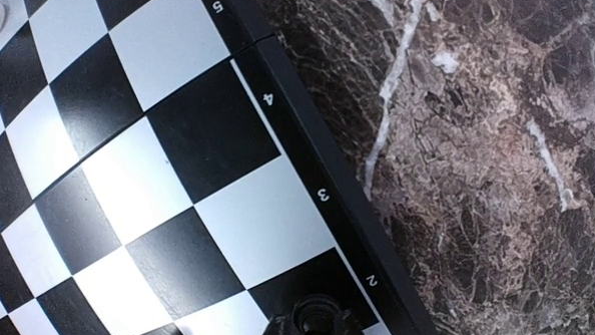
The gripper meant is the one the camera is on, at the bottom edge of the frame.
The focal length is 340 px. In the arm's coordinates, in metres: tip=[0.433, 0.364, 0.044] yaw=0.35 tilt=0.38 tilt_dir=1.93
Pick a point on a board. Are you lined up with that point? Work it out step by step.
Board: pixel (200, 143)
Spot straight below the gripper: (312, 328)
Offset right in the picture ≈ -0.033 m
Offset up in the picture ≈ 0.056 m
Picture right, in the arm's axes = (cos(yaw), sin(yaw)) = (cos(0.35), sin(0.35)) = (0.939, 0.343)
Picture up, in the arm's axes = (-sin(yaw), cos(yaw)) = (-0.343, 0.939)
Move = offset right · picture right + offset up · picture up = -0.033 · (0.939, 0.343) + 0.056 · (-0.343, 0.939) = (-0.050, 0.041) m
New position = tip + move = (0.433, 0.364) + (-0.050, 0.041) = (0.383, 0.405) m
Distance to move = √((-0.050)² + 0.041²) = 0.065 m
Lined up (within 0.02 m)? 0.065 ≥ 0.02, so no
